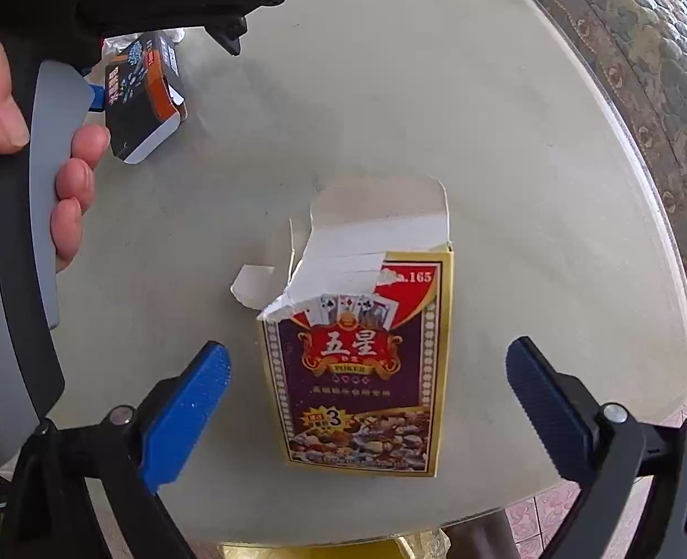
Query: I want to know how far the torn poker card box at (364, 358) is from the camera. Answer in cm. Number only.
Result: 10.0
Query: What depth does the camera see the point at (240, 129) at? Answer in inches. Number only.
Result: 6.4
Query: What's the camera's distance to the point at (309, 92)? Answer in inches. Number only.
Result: 6.2
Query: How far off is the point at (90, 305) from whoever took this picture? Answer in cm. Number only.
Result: 17.5
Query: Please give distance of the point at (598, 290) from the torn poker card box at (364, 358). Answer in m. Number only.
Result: 0.109
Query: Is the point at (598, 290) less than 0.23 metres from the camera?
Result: Yes
